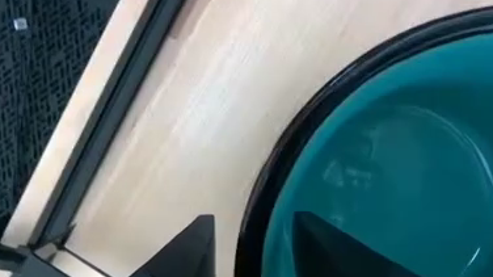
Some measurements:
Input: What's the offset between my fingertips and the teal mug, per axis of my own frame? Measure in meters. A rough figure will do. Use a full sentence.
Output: My fingers reach the teal mug once I move 0.08 m to the right, 0.00 m up and 0.05 m forward.
